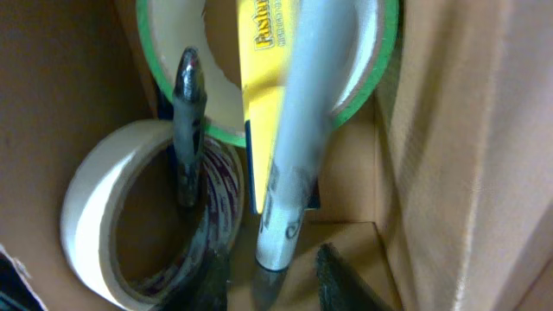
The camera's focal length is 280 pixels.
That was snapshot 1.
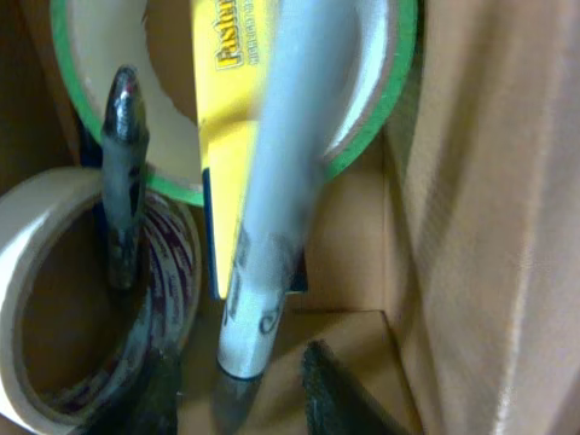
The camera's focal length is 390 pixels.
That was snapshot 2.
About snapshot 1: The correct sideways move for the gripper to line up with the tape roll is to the left.
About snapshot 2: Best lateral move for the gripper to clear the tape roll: right.
